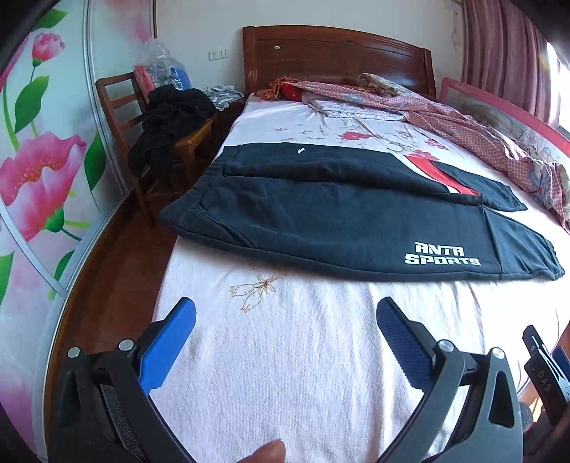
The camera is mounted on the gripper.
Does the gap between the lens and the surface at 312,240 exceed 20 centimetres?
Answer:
Yes
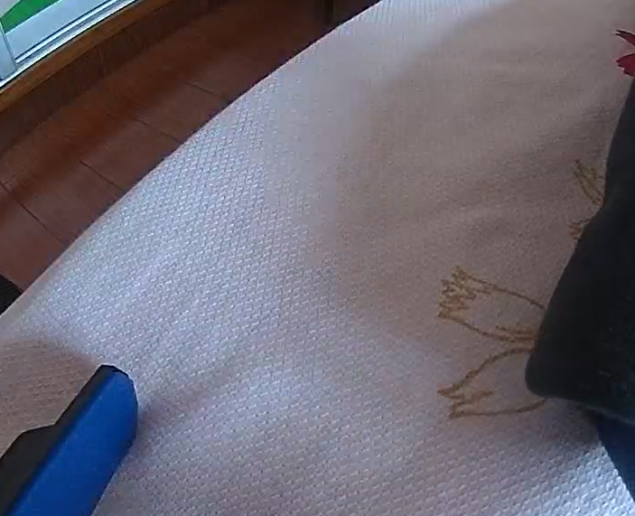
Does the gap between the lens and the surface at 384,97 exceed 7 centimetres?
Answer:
Yes
